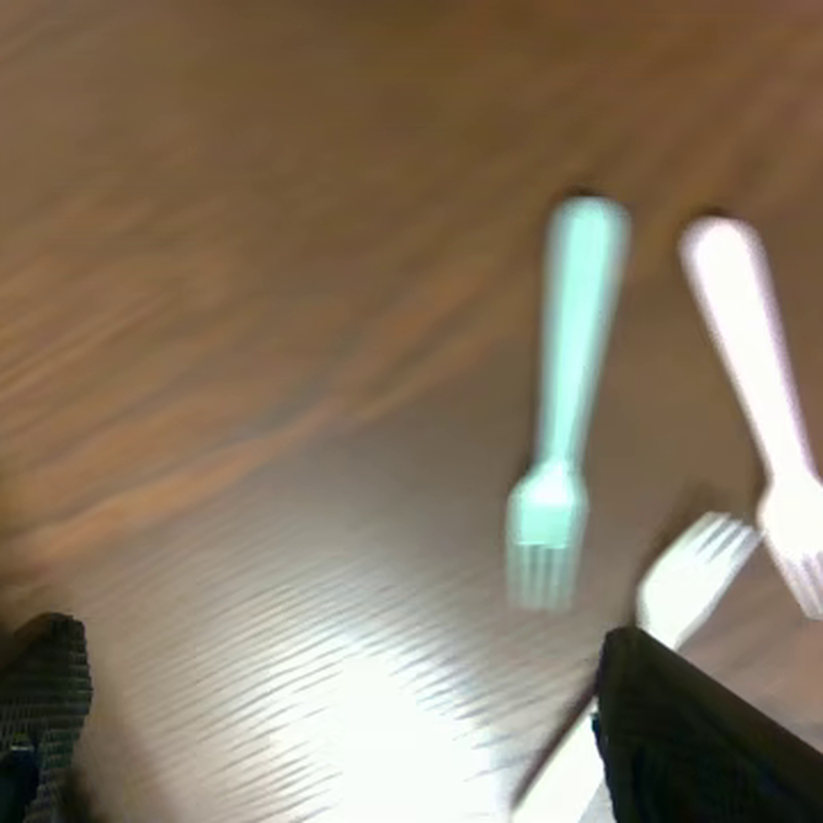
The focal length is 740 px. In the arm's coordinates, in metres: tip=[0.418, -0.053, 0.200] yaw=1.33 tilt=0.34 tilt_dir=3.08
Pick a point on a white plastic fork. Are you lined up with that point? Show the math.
White plastic fork: at (725, 266)
Going straight down, the gripper lands at: (370, 446)
Offset right in the image ≈ 0.136 m
Offset up in the image ≈ 0.072 m
Image right, in the arm's axes = (cos(yaw), sin(yaw)) = (cos(1.33), sin(1.33)) = (0.238, 0.971)
Image up, in the arm's axes = (-sin(yaw), cos(yaw)) = (-0.971, 0.238)
Move = offset right × image right + offset up × image up = 0.136 × (0.238, 0.971) + 0.072 × (-0.971, 0.238) = (-0.038, 0.149) m
Goal = tip + move = (0.418, -0.053) + (-0.038, 0.149) = (0.380, 0.096) m
Distance to move = √((-0.038)² + 0.149²) = 0.154 m
Lined up (within 0.02 m)? 0.154 ≥ 0.02, so no
